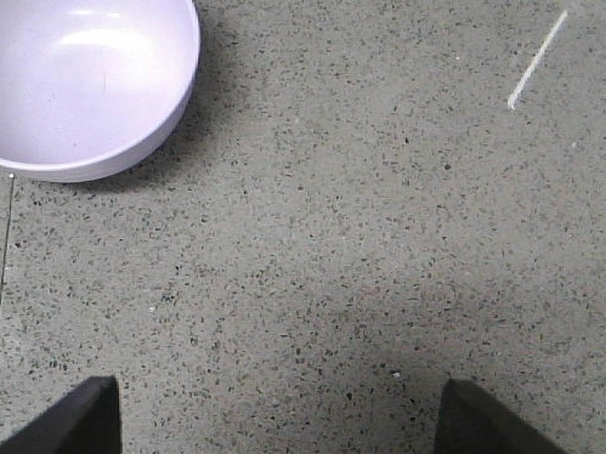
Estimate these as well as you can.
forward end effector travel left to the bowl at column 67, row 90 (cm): 24
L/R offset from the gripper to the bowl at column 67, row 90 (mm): 115 to the left
